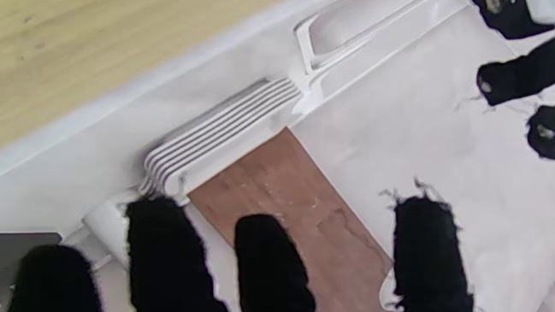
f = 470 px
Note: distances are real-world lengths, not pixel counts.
What's the as-the-crow-flies distance from pixel (224, 257) to pixel (363, 156)? Answer: About 9.9 inches.
Which object lies further away from the lens, pixel (363, 156) or pixel (154, 63)? Answer: Pixel (363, 156).
Could you figure out which of pixel (534, 197) and pixel (2, 309) is farther away? Answer: Pixel (534, 197).
